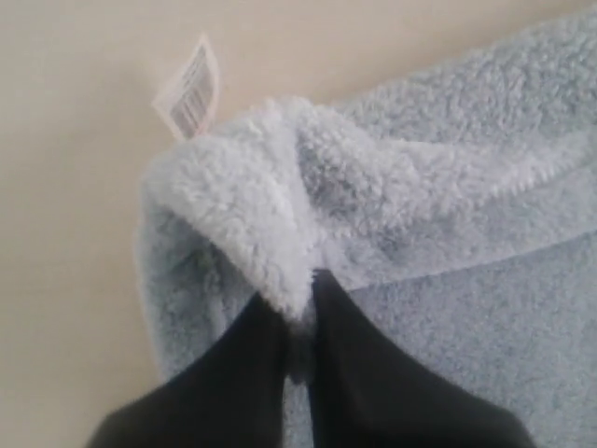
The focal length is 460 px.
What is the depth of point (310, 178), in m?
0.142
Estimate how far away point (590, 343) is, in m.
0.139
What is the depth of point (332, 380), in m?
0.071
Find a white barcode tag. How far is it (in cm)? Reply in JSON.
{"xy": [192, 89], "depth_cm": 14.9}
